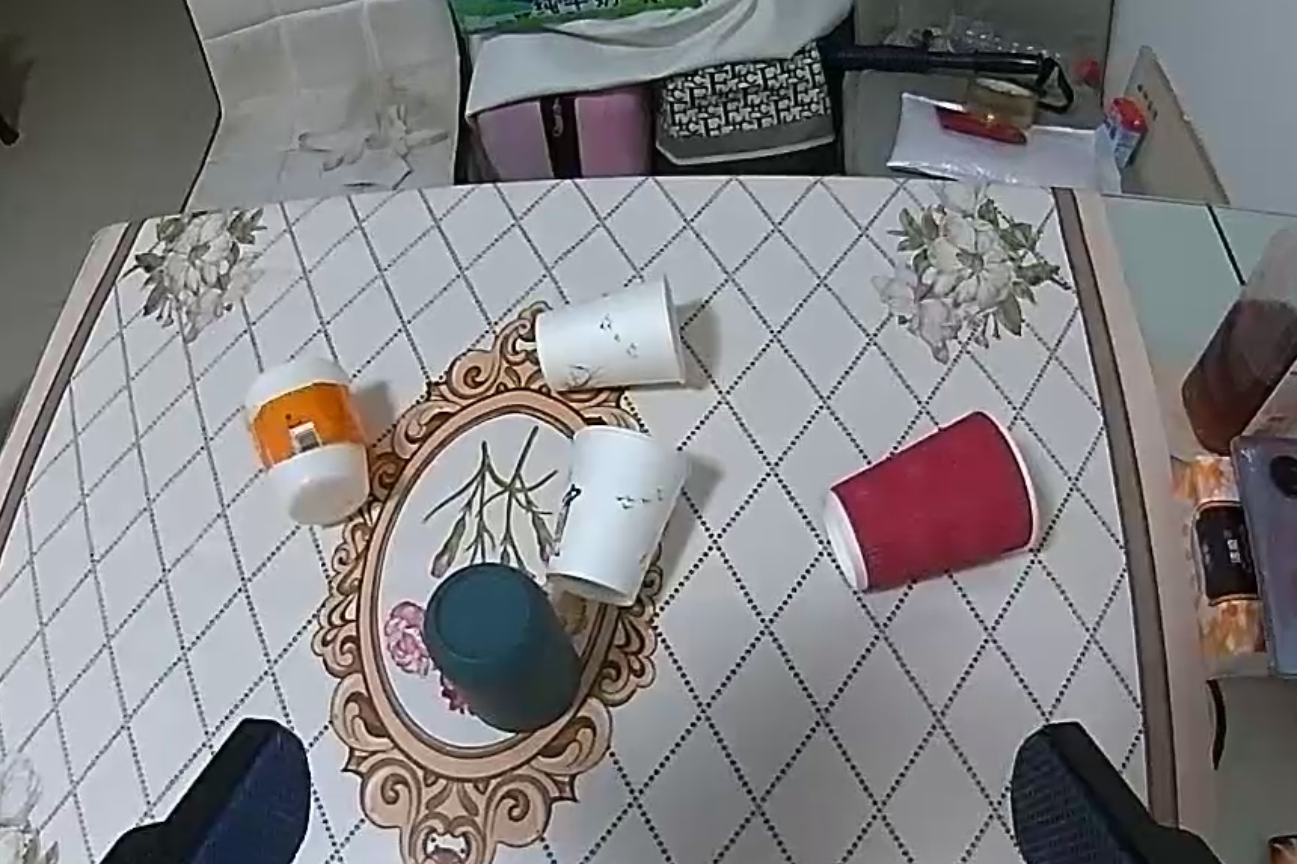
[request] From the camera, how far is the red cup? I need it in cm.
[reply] 54.8
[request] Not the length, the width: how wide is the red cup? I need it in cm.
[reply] 8.3
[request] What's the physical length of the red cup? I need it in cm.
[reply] 13.3
